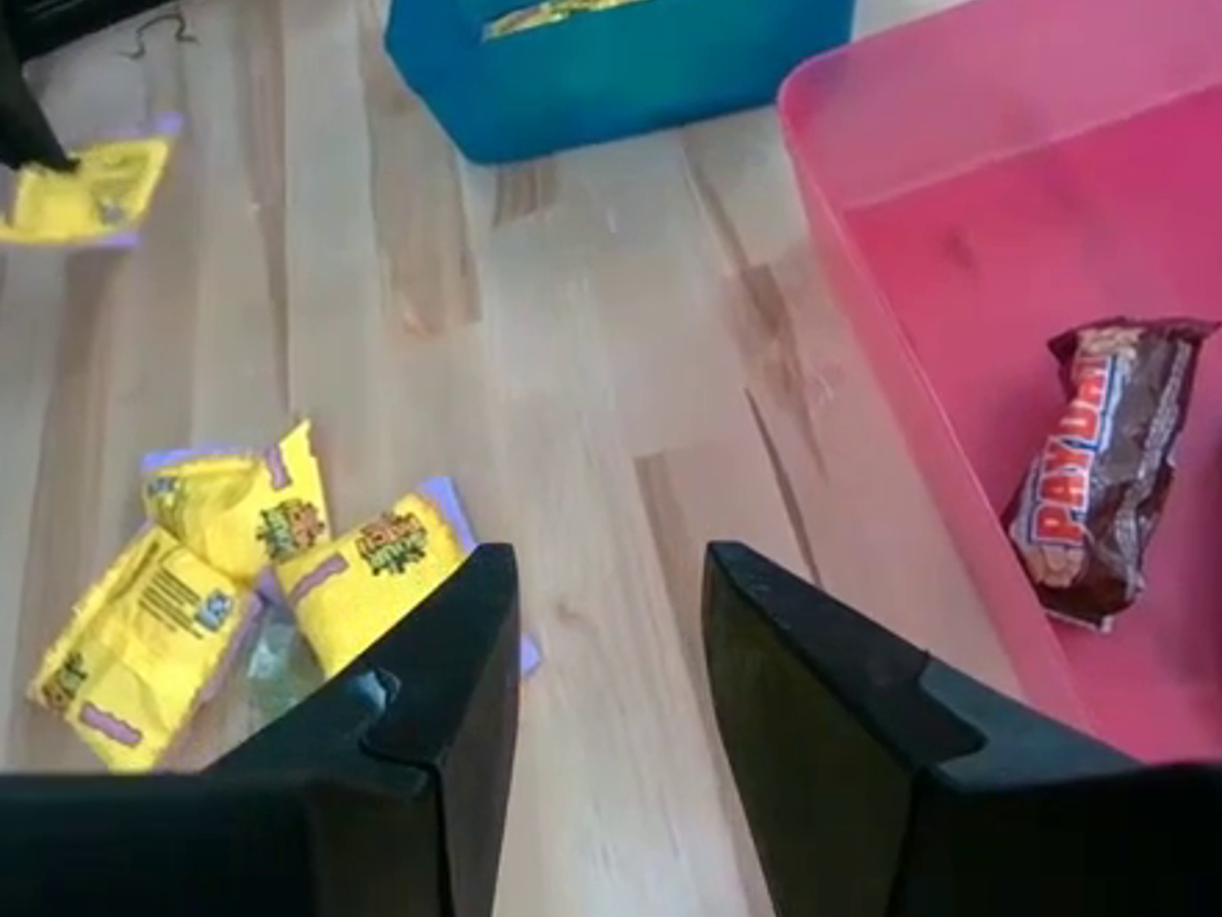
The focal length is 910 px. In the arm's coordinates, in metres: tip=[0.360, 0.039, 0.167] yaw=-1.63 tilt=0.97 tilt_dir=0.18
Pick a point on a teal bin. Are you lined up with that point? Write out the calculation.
Teal bin: at (641, 67)
Spot straight below the gripper: (790, 828)
Offset right in the image ≈ -0.014 m
Offset up in the image ≈ 0.270 m
Image right, in the arm's axes = (cos(yaw), sin(yaw)) = (cos(-1.63), sin(-1.63)) = (-0.059, -0.998)
Image up, in the arm's axes = (-sin(yaw), cos(yaw)) = (0.998, -0.059)
Move = offset right × image right + offset up × image up = -0.014 × (-0.059, -0.998) + 0.270 × (0.998, -0.059) = (0.270, -0.002) m
Target = tip + move = (0.360, 0.039) + (0.270, -0.002) = (0.630, 0.037) m
Distance to move = √(0.270² + (-0.002)²) = 0.270 m
Lined up (within 0.02 m)? 0.270 ≥ 0.02, so no
